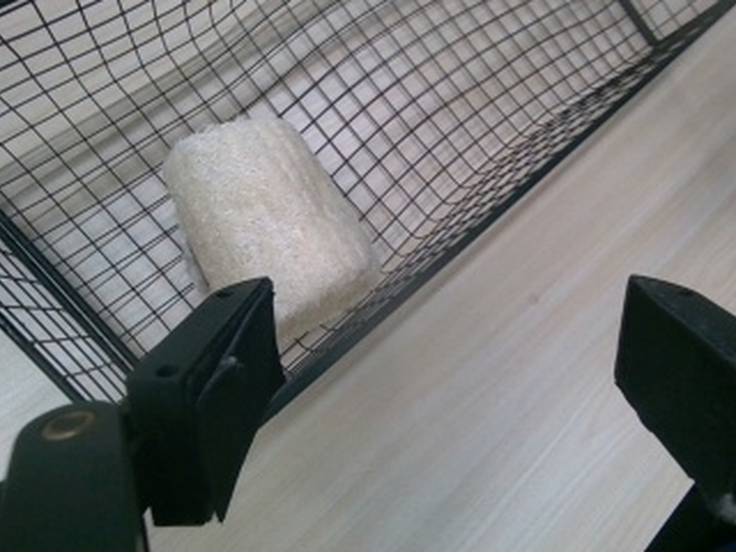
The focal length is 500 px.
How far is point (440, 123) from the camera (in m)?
0.272
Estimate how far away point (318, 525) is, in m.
0.228
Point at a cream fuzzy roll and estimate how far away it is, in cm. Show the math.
Pixel: (270, 219)
Endpoints: (215, 127), (322, 320)
Size in the image = sqrt((322 - 215)^2 + (320 - 127)^2) = 221 px
Real size: about 8.0 cm
Depth = focal length * real size / size in the image = 500 * 8.0 / 221 = 18.1 cm
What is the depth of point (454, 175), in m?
0.271
